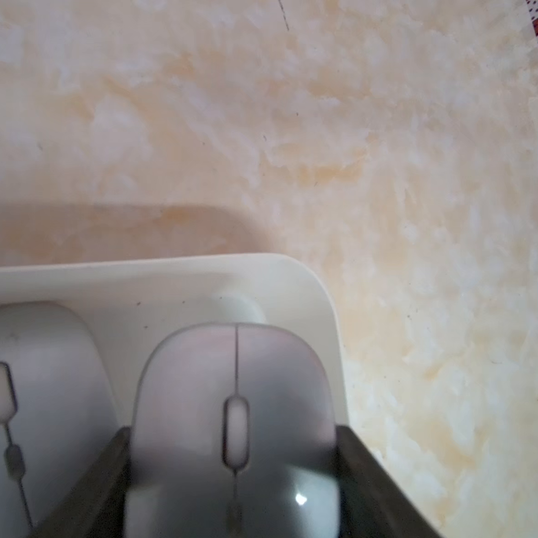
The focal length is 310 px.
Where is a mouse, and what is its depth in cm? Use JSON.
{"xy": [233, 428], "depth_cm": 7.9}
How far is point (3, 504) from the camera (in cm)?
8.1
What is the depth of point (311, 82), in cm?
19.0
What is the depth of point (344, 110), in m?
0.197
